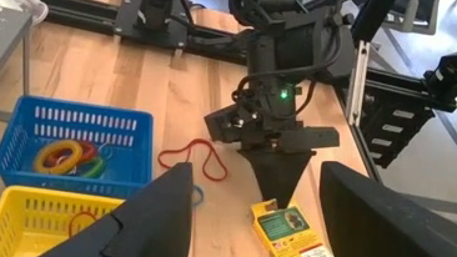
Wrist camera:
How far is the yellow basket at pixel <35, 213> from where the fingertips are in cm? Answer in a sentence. The gap between the jaw tips and the yellow basket at pixel <35, 213> is about 34.6 cm.
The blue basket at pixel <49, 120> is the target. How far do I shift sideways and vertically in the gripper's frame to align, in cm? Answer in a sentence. The gripper should go 22.0 cm to the left and 12.2 cm down.
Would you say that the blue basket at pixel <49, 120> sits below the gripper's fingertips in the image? No.
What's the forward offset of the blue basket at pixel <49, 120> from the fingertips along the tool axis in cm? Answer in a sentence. Moving straight along its axis, the tool tip reaches the level of the blue basket at pixel <49, 120> after 34.7 cm.
